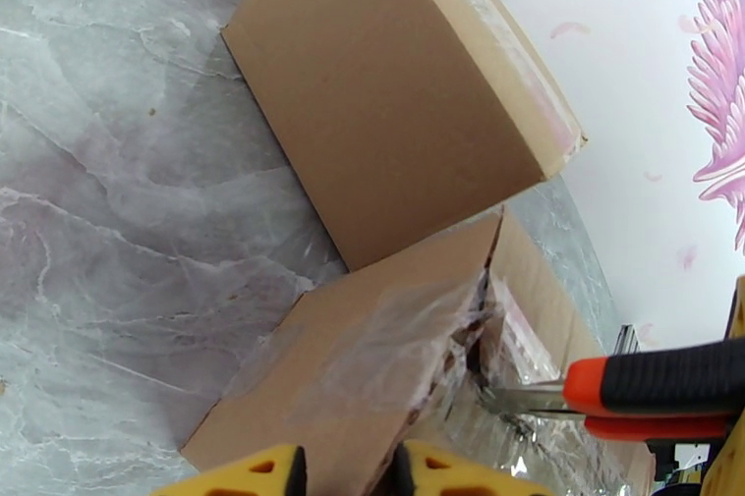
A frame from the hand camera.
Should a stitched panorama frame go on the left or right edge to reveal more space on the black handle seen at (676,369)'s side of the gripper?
right
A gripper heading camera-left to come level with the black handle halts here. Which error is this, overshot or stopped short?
overshot
